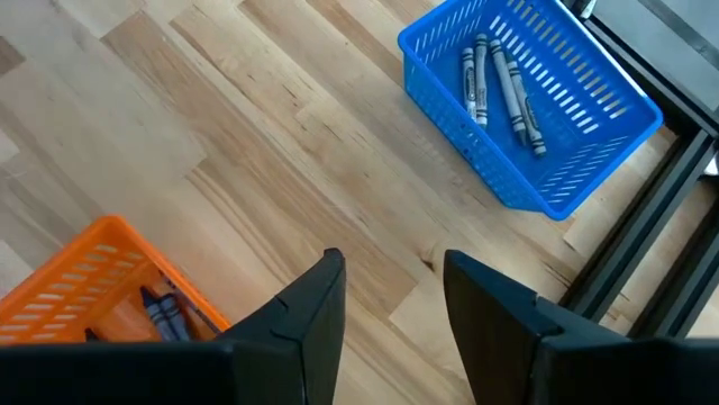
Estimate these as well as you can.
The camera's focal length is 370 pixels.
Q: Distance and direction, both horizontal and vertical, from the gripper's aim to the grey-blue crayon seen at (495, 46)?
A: I'd say 3.6 inches right and 2.8 inches up.
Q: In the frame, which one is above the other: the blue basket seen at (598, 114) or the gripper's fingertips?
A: In the frame, the blue basket seen at (598, 114) is above the gripper's fingertips.
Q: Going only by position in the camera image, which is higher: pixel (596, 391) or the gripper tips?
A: The gripper tips are higher in the camera image.
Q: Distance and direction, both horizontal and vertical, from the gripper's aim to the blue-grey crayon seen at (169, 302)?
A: I'd say 5.3 inches left and 3.3 inches down.
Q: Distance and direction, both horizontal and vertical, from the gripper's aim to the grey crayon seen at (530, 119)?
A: I'd say 4.6 inches right and 0.7 inches up.
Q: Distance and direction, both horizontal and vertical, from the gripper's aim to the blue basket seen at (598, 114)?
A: I'd say 6.4 inches right and 0.9 inches up.
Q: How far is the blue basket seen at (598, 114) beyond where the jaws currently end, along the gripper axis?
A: The blue basket seen at (598, 114): 7.1 inches.
